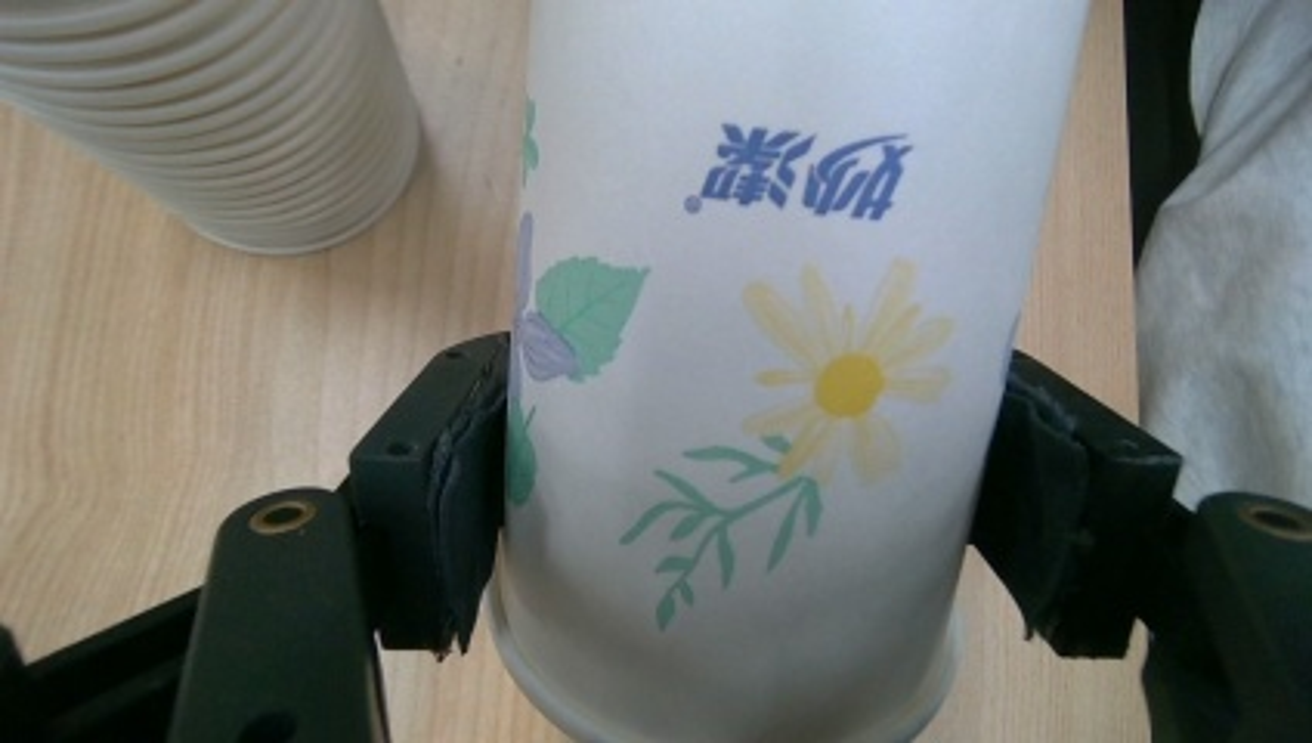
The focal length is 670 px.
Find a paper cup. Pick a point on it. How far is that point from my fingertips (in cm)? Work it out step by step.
Where the fingertips would meet: at (715, 383), depth ≈ 11.2 cm
Paper cup: at (790, 153), depth ≈ 5.7 cm
Forward = object depth - fingertip depth = 5.7 - 11.2 = -5.5 cm
Right of the fingertips ≈ 0.2 cm
Down from the fingertips ≈ -2.0 cm
Distance = √(forward² + right² + down²) = √((-5.5)² + 0.2² + (-2.0)²) = 5.9 cm
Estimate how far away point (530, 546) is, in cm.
8.3
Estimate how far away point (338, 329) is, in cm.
18.1
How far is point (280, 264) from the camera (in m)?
0.182
